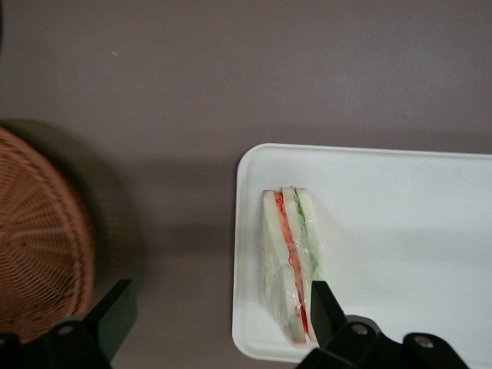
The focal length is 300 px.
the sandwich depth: 28.4 centimetres
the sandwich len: 15.1 centimetres
